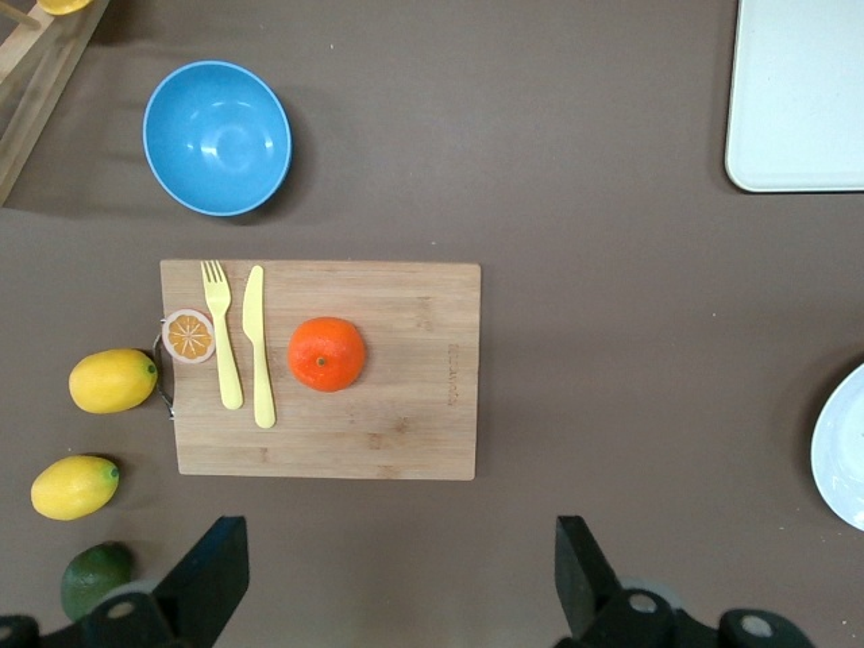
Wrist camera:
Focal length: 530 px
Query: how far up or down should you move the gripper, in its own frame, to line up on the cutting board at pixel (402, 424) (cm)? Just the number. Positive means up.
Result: -7.6
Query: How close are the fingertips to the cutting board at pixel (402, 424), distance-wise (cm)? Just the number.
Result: 40.9
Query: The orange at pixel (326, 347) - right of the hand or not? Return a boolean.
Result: false
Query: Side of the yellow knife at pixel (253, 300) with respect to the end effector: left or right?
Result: left
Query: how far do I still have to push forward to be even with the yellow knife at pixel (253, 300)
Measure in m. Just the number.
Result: 0.385
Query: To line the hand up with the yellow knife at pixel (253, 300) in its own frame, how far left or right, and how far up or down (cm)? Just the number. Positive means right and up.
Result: (-18.1, 5.9)
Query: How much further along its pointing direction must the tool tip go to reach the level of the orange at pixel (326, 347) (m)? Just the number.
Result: 0.336
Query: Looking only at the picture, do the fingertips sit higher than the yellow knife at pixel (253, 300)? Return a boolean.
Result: false
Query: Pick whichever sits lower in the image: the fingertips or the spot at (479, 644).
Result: the spot at (479, 644)
